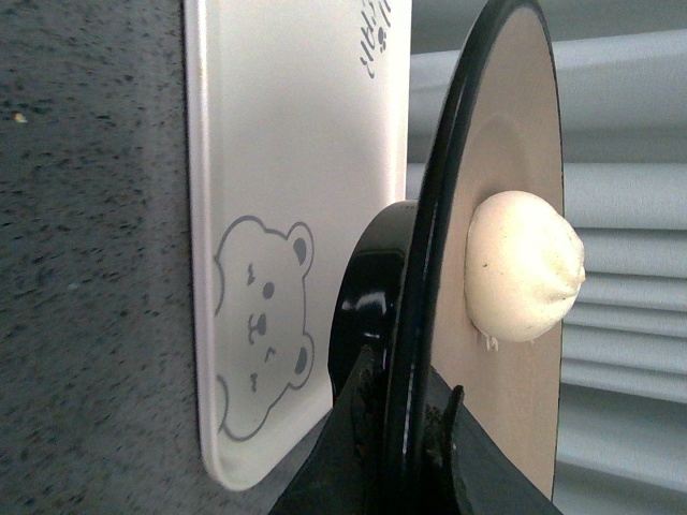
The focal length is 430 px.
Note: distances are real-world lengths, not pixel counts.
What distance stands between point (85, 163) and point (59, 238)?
24mm

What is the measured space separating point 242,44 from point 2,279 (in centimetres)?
13.5

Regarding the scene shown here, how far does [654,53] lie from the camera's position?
33.2 centimetres

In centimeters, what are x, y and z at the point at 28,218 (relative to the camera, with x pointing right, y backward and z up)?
(-8.5, -11.4, 1.2)

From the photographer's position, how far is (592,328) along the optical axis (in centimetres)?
38.3

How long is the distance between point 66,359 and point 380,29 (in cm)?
33.6

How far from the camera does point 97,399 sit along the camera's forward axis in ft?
0.45

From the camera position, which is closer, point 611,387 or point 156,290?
point 156,290

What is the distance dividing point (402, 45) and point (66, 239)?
35.1cm

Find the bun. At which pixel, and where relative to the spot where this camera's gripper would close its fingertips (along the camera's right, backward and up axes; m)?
(526, 268), offset (0.052, -0.038, 0.021)

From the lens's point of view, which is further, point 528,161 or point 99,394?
point 528,161

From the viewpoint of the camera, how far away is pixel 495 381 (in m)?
0.18

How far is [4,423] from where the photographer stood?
0.11 meters

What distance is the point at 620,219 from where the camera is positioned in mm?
354

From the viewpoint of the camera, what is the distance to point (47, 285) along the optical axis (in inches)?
4.70

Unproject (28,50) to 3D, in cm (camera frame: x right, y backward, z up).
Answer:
(-8.3, -11.2, 5.6)

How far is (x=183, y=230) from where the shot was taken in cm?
16.5

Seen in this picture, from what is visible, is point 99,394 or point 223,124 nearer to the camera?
point 99,394
